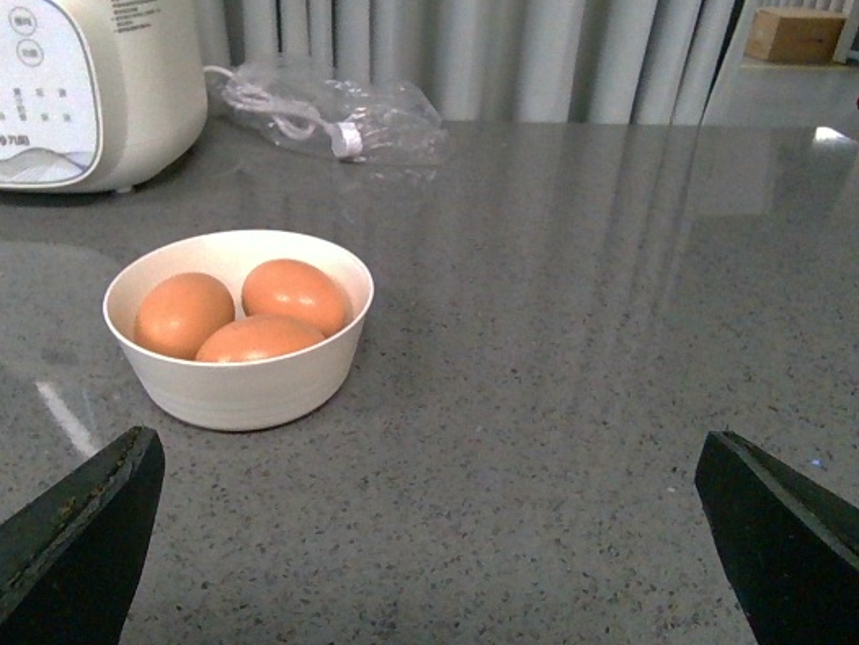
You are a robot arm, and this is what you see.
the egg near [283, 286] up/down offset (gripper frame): down by 7.7 cm
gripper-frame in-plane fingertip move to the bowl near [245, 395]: left by 5.5 cm / down by 9.0 cm
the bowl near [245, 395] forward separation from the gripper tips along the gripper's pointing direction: 12.7 cm
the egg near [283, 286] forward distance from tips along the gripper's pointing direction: 19.3 cm
